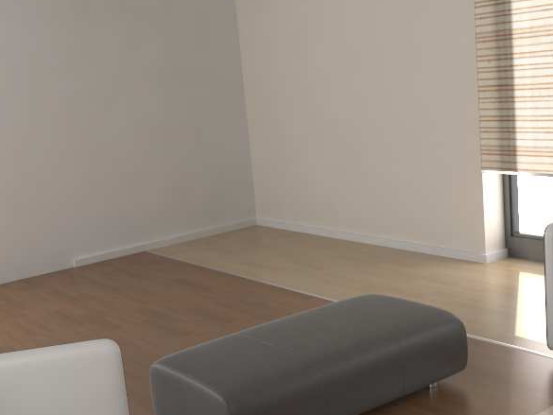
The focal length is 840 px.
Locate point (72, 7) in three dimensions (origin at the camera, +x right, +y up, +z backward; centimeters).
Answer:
(-165, 162, -673)

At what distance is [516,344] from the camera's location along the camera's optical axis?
4269mm

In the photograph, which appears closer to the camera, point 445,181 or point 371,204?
point 445,181

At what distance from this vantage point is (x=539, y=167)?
5.39 m

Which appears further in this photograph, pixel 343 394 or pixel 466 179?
pixel 466 179

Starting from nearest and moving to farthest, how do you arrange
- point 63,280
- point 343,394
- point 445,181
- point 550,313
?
point 343,394 → point 550,313 → point 445,181 → point 63,280

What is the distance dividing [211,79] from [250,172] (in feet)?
3.12

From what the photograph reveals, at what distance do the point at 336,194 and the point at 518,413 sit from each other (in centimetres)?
370

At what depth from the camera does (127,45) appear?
705 cm

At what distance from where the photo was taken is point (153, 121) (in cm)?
726

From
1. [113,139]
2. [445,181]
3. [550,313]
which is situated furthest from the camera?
[113,139]

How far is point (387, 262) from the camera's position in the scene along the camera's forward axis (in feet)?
20.1

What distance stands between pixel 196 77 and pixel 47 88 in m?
1.40

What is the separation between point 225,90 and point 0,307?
2.97 meters

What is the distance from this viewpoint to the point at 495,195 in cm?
588

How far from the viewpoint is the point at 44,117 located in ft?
21.9

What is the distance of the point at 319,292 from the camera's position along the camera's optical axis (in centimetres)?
551

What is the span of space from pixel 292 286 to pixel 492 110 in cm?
176

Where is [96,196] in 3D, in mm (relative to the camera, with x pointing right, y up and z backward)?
(-1513, 96, -6990)

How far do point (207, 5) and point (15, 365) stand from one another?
5329mm

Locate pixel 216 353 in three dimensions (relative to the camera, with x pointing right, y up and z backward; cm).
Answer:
(-25, -61, -349)

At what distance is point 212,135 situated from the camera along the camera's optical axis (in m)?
7.64

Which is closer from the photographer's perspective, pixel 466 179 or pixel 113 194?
pixel 466 179
